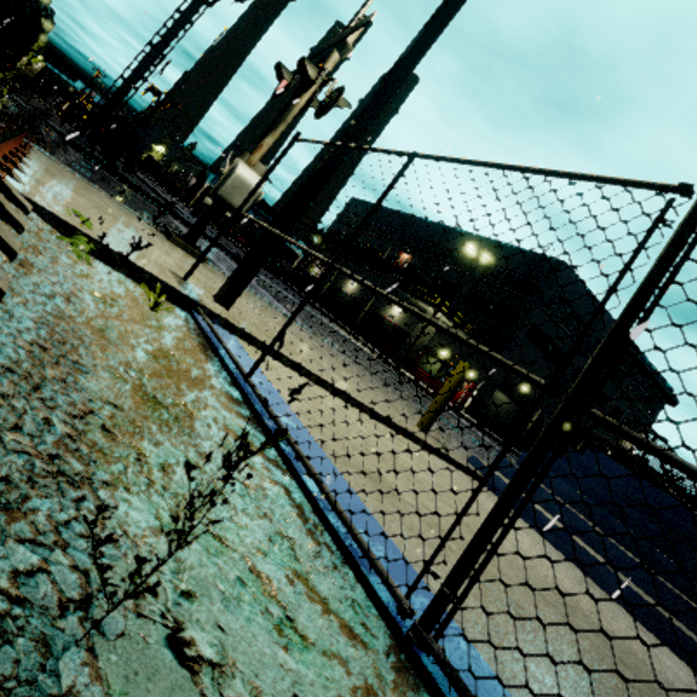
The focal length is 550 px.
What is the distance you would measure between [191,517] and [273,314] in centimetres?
851

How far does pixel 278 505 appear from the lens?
263 cm

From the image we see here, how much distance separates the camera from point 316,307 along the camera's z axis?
4564 cm

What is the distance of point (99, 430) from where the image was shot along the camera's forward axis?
2176mm

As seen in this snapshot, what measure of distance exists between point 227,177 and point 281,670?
8440 millimetres

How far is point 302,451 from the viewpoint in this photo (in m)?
3.50

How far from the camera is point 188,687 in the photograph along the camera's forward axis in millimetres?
1367

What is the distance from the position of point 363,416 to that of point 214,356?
241 cm

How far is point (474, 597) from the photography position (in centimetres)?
310

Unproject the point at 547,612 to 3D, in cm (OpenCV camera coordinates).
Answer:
(134, 173, 382)

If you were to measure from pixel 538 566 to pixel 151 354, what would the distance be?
3.88m

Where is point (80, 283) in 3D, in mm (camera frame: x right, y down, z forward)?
(-1750, -466, 3878)

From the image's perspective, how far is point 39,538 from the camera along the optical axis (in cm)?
144

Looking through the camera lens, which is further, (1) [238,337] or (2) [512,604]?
(1) [238,337]

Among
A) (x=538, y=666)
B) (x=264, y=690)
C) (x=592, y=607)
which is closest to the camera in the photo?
(x=264, y=690)

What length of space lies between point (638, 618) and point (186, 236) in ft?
27.4

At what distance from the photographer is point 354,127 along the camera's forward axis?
239 inches

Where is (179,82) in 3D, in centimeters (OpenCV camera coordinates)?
(-701, -1127, 2292)

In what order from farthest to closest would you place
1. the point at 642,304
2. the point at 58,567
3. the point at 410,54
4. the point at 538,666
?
the point at 410,54 > the point at 538,666 > the point at 642,304 > the point at 58,567

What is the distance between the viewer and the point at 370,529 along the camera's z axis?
2.99m

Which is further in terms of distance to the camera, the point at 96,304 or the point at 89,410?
the point at 96,304

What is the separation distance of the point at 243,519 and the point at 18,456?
0.88 meters

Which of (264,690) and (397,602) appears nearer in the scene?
(264,690)
